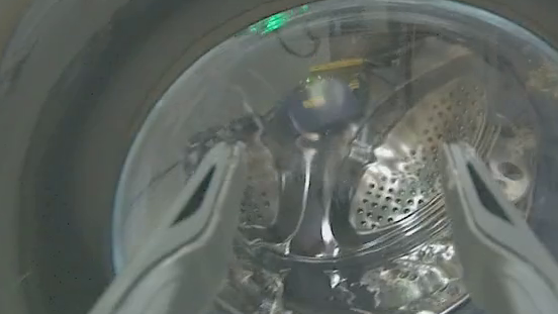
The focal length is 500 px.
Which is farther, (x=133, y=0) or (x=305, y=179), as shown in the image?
(x=305, y=179)

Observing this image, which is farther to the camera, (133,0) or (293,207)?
(293,207)

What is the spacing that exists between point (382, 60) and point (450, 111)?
0.167 ft

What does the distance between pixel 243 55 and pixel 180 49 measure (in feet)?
0.103

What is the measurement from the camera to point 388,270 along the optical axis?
33.7cm

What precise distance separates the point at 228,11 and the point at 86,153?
0.105 meters

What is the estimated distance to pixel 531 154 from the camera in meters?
0.285

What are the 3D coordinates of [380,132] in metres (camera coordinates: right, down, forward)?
(0.058, -0.014, 0.281)

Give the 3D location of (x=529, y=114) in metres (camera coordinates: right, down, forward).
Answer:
(0.142, -0.024, 0.265)

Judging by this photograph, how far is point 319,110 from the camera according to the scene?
276 millimetres

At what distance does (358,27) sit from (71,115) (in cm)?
14.7

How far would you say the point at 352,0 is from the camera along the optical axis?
24.1 centimetres

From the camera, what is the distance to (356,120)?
0.278 m

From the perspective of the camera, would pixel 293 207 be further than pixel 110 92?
Yes

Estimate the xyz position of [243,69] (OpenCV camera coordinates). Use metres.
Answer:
(-0.019, -0.047, 0.267)

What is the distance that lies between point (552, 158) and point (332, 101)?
0.140 m

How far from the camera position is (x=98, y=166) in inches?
10.96

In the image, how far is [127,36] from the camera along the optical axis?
0.239 metres

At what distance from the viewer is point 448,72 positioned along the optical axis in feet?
0.843

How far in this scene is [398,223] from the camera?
0.315 meters

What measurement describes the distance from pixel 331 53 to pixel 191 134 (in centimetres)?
9.3
